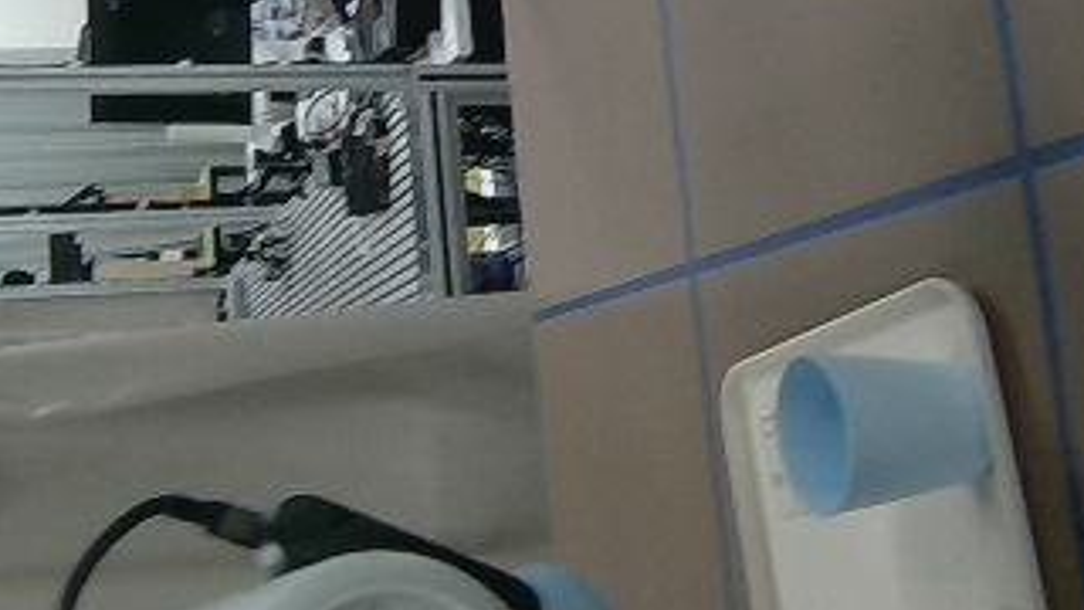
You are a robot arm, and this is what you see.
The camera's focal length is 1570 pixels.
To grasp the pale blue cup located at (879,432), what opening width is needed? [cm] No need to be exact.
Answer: 7 cm
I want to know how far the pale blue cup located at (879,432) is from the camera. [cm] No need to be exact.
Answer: 72 cm
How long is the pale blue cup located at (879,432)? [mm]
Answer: 99 mm
